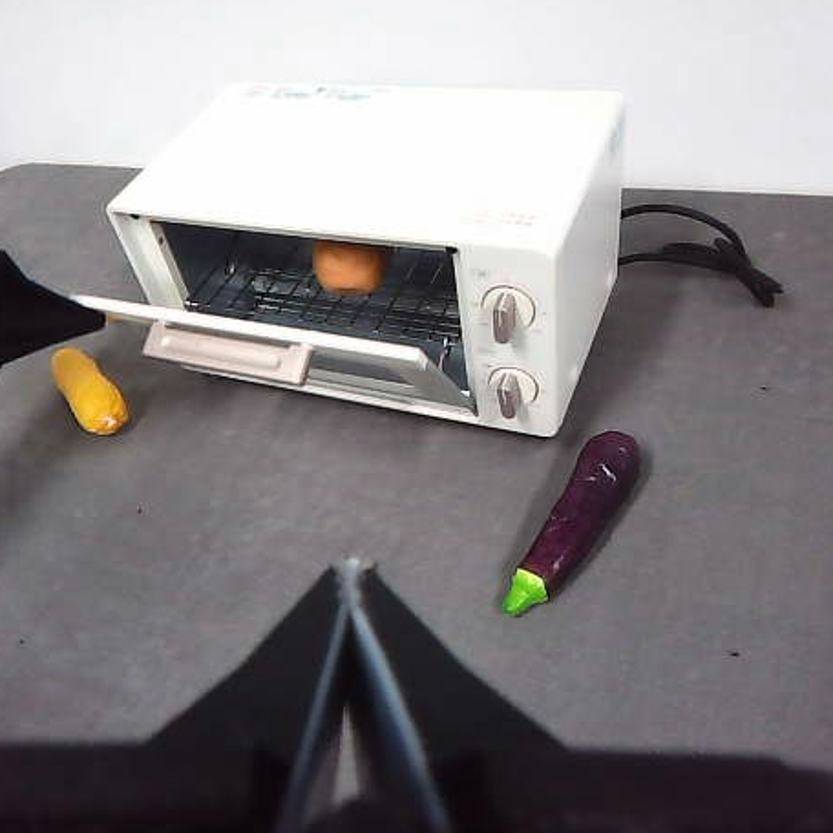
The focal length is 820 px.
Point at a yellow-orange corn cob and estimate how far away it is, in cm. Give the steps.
Pixel: (90, 391)
Endpoints: (67, 403), (110, 378)
Span in the image = sqrt((110 - 67)**2 + (403 - 378)**2) = 50 px
Physical span ~ 4.4 cm
Distance from the camera = focal length * physical span / span in the image = 820 * 4.4 / 50 = 72.2 cm
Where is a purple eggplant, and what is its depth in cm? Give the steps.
Pixel: (579, 517)
Endpoints: (529, 610), (628, 435)
Span in the image = sqrt((628 - 529)**2 + (610 - 435)**2) = 201 px
Physical span ~ 15.2 cm
Distance from the camera = focal length * physical span / span in the image = 820 * 15.2 / 201 = 62.0 cm
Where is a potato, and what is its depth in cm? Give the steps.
Pixel: (346, 265)
Endpoints: (313, 266), (382, 273)
Span in the image = sqrt((382 - 313)**2 + (273 - 266)**2) = 69 px
Physical span ~ 5.4 cm
Distance from the camera = focal length * physical span / span in the image = 820 * 5.4 / 69 = 64.2 cm
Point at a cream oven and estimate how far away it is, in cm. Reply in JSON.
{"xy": [397, 145], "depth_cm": 63.3}
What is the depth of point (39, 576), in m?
0.66
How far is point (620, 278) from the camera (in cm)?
79.8
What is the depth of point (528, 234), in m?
0.53
